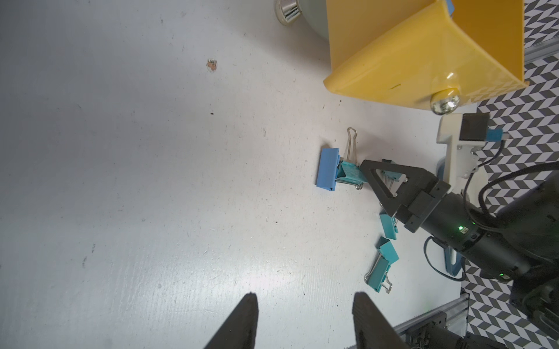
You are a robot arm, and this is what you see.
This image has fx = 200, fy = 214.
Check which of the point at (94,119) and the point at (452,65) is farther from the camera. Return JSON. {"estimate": "point at (94,119)"}
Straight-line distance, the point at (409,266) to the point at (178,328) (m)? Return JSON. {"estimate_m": 0.436}
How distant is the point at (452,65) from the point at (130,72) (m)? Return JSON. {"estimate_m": 0.239}
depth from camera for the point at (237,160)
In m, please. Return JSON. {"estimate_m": 0.212}
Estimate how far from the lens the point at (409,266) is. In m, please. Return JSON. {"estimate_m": 0.429}
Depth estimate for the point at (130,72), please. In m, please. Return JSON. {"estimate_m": 0.161}
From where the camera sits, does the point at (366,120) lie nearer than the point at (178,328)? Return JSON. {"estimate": false}
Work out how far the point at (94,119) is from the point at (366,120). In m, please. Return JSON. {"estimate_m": 0.337}
